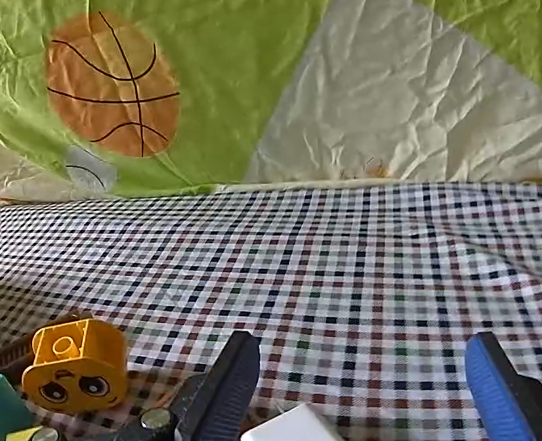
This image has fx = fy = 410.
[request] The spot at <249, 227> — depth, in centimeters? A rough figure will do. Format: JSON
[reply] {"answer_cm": 35}
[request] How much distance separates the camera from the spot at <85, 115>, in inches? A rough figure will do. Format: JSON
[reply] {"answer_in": 15}
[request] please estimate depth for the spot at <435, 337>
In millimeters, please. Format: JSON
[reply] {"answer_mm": 211}
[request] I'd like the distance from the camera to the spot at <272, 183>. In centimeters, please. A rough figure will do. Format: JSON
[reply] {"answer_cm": 41}
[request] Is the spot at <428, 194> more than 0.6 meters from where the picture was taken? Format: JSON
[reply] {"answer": false}
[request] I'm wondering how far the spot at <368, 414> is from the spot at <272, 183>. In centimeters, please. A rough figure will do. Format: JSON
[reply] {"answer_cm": 28}
